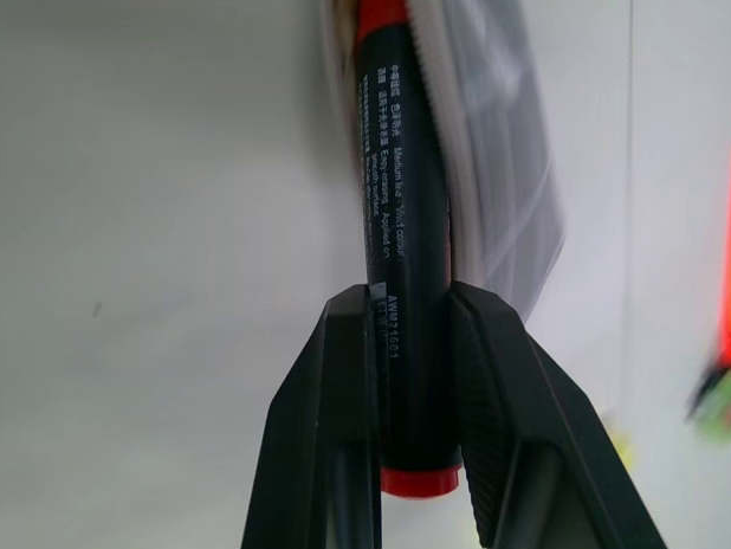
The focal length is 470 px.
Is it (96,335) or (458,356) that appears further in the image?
(96,335)

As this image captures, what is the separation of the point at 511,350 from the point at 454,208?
0.038m

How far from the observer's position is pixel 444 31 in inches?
3.37

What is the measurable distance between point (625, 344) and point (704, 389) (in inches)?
6.94

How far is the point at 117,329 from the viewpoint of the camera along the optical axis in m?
0.126

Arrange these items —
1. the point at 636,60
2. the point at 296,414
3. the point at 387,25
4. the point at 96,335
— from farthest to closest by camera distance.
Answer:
the point at 636,60 → the point at 96,335 → the point at 387,25 → the point at 296,414

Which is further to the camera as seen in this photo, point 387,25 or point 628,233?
point 628,233

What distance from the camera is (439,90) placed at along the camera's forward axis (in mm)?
88

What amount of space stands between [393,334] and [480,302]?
17 millimetres

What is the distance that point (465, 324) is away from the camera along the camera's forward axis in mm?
79

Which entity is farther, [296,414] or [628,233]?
[628,233]

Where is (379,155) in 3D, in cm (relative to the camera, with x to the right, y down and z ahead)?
(0.3, -2.3, 8.8)

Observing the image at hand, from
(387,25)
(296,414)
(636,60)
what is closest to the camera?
(296,414)

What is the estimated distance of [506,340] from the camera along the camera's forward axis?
0.072 m

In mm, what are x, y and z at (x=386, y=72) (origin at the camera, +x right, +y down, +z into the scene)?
(4, -38, 86)

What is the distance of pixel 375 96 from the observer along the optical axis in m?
0.088

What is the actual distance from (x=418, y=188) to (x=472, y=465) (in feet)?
0.161

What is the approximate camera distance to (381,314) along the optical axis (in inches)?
3.49

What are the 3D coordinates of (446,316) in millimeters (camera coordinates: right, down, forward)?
(15, 8, 89)

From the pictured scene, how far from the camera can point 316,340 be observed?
0.256 feet

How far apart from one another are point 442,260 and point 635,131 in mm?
270

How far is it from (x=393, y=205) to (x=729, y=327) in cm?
48.3

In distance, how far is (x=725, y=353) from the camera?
1.425ft
